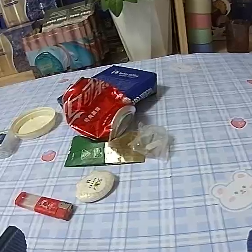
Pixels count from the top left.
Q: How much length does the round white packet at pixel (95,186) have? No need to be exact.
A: 5 cm.
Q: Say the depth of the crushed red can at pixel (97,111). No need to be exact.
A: 41 cm.
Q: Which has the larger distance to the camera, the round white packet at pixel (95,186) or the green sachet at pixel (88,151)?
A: The green sachet.
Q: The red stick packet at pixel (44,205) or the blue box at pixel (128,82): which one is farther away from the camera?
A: The blue box.
